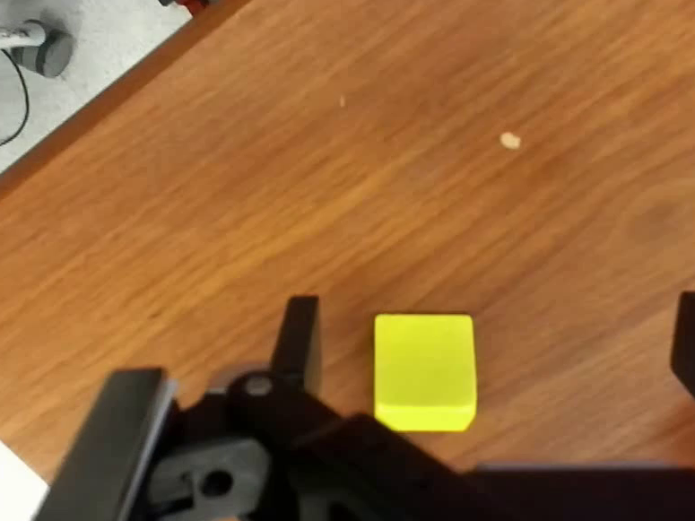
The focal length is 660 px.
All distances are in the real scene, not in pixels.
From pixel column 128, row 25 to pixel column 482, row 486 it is 947 millimetres.
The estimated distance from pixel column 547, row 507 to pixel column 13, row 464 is 1283 millimetres.
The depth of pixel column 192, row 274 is 206 millimetres.
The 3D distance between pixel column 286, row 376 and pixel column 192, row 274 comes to 94 millimetres.
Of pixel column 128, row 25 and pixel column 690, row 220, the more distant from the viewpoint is pixel column 128, row 25.
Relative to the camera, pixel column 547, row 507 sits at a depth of 85 millimetres.
